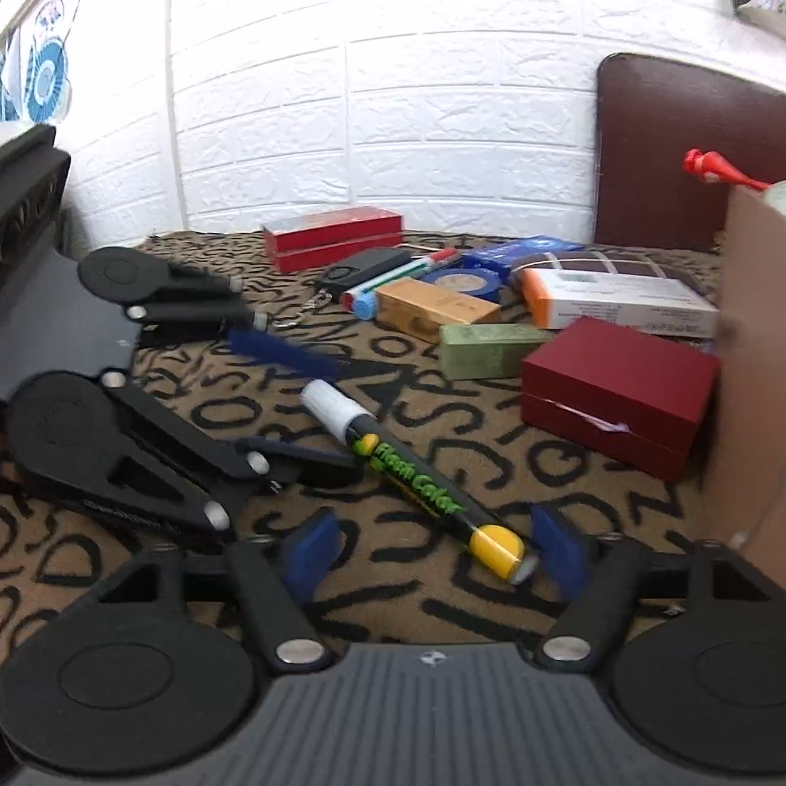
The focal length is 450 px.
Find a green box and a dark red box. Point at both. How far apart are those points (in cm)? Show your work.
Green box: at (489, 350), depth ≈ 21.4 cm
Dark red box: at (617, 393), depth ≈ 16.0 cm
Offset in the image plane ≈ 4.8 cm
Depth offset = 21.4 - 16.0 = 5.4 cm
Total distance = √(offset in the image plane² + depth offset²) = √(4.8² + 5.4²) = 7.2 cm
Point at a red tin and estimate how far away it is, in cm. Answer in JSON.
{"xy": [332, 236], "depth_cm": 37.6}
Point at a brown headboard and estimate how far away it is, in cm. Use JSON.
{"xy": [659, 151], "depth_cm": 37.2}
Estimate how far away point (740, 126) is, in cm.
32.1
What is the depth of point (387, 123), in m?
0.443
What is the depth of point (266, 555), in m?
0.087
